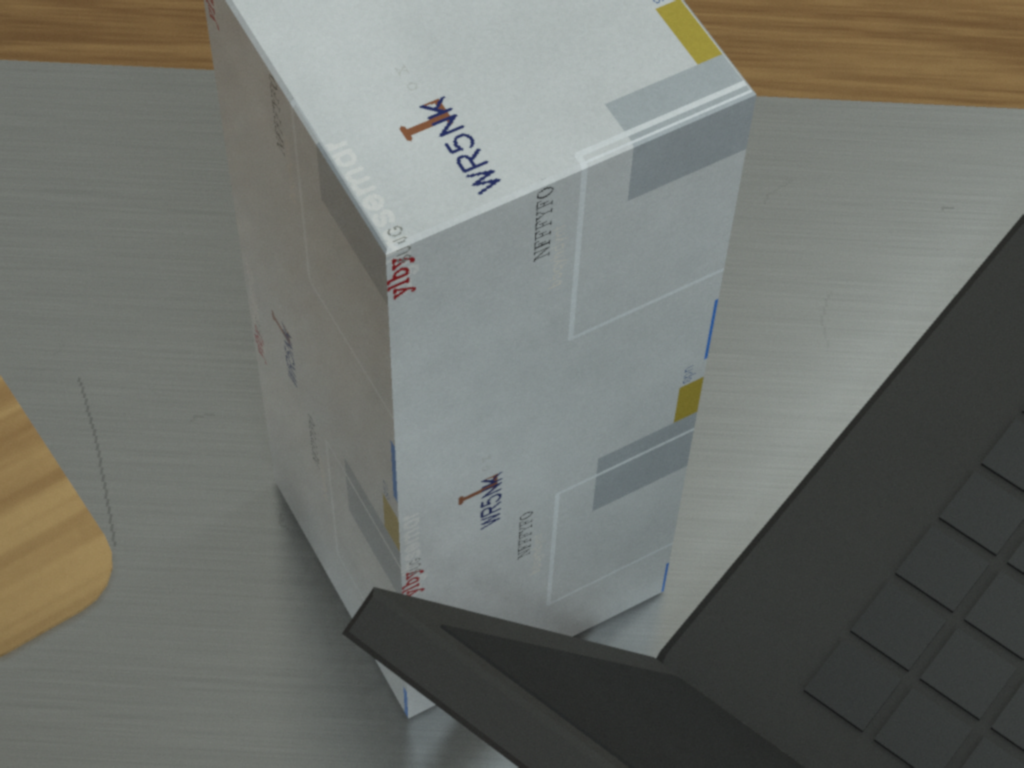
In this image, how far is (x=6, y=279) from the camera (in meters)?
0.56

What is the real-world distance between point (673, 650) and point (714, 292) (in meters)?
0.12

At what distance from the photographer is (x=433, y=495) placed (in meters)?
0.41

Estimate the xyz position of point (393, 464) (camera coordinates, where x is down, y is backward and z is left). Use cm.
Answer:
(1.5, -39.4, 2.2)

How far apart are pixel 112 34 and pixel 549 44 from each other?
125.4 centimetres

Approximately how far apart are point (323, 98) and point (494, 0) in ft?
0.12

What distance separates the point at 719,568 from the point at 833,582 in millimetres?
29

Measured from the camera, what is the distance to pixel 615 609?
0.51 metres

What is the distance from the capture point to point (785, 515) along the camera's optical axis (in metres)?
0.51

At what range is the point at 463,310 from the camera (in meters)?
0.36

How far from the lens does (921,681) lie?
489 mm

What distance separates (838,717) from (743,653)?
26mm

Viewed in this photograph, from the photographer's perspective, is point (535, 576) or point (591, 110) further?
point (535, 576)

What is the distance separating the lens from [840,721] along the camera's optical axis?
1.587 feet

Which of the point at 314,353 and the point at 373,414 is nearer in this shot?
the point at 373,414

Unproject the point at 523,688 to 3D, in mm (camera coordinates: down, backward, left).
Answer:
(43, -302, -2)

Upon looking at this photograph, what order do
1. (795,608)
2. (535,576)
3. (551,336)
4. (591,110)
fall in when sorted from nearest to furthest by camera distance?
(591,110) → (551,336) → (535,576) → (795,608)

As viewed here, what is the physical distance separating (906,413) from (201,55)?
110.2 centimetres

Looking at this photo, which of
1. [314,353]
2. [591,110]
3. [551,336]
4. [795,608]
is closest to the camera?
[591,110]

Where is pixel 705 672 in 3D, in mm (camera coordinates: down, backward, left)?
(66, -489, -44)

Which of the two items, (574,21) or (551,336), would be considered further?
(551,336)

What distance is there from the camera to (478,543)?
1.436ft

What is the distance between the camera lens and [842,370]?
0.55 meters
